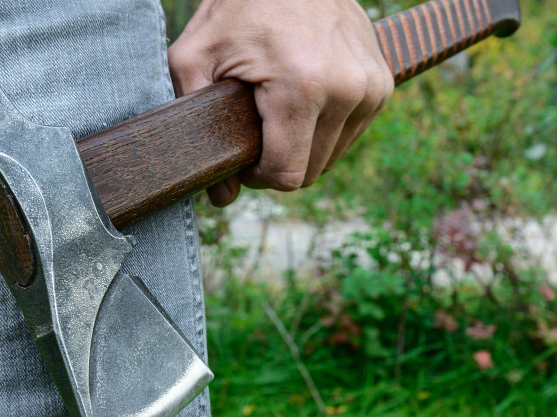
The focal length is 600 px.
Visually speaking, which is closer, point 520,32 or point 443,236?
point 443,236

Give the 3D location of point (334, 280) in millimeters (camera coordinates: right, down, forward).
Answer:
(254, 326, 2749)

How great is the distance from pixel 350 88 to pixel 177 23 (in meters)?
3.51

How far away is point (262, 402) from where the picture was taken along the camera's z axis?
2.47 metres

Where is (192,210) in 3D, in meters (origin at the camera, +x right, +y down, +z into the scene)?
(-0.13, 0.00, 0.91)

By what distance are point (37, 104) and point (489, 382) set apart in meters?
2.28

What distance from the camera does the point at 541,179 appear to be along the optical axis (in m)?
3.24

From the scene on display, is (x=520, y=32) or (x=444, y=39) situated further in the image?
(x=520, y=32)

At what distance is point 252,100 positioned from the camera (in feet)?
3.14

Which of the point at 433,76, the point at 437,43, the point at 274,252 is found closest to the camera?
the point at 437,43

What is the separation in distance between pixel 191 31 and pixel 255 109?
18cm

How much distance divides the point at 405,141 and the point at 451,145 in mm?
370

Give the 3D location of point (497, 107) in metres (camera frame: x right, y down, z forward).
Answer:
(1.06, -0.49, 2.96)

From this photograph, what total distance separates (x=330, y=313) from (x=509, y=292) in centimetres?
81

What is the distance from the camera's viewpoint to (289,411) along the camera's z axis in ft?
7.89

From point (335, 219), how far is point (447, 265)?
0.56 metres

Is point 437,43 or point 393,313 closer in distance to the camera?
point 437,43

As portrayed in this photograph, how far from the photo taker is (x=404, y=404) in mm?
2442

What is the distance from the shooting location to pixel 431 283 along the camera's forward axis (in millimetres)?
2707

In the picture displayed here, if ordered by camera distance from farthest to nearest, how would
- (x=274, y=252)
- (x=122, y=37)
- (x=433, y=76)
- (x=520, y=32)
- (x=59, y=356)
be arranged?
(x=520, y=32)
(x=274, y=252)
(x=433, y=76)
(x=122, y=37)
(x=59, y=356)

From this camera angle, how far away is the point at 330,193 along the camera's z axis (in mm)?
2966

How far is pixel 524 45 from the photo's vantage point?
7.45 m

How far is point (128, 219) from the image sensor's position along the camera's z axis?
0.79 meters
